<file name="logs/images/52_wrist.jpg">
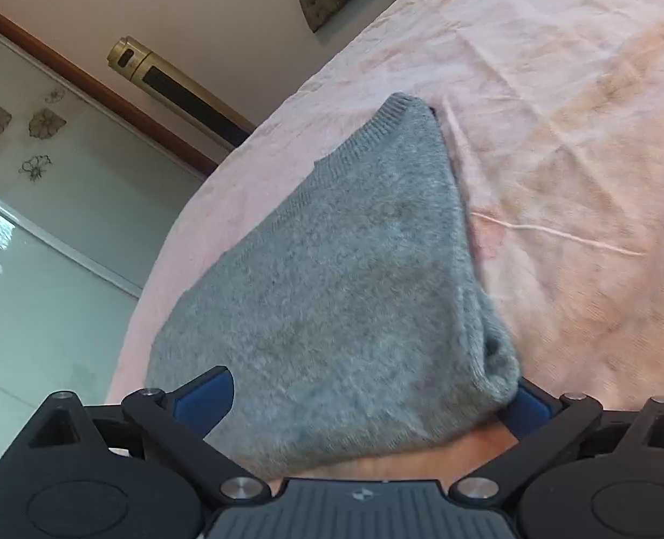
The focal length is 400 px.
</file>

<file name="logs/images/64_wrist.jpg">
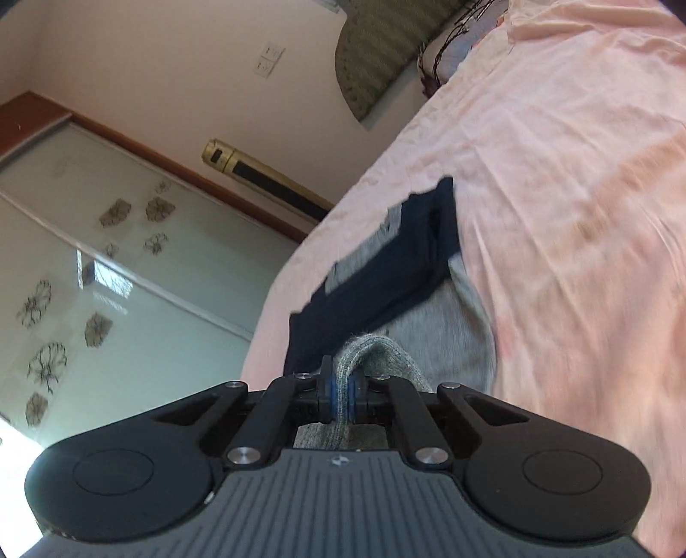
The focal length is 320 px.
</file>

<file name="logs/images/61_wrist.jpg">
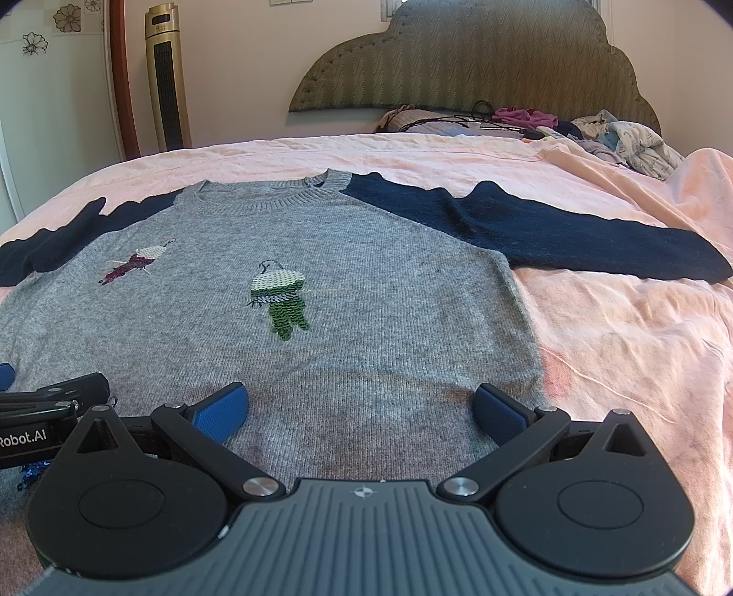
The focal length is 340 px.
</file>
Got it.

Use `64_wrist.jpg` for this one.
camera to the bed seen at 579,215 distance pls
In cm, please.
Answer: I'd say 17.3 cm.
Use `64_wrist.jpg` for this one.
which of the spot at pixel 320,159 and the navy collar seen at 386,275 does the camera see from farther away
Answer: I'd go with the spot at pixel 320,159.
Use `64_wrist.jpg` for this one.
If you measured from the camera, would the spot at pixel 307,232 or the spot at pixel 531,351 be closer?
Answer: That's the spot at pixel 531,351.
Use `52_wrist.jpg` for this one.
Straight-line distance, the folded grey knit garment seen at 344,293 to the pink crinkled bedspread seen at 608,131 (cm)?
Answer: roughly 14.7 cm
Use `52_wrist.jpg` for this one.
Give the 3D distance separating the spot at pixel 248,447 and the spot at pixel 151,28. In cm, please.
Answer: They're about 155.7 cm apart.
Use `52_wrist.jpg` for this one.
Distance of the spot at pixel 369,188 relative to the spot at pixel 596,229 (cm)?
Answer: It's about 13.3 cm.
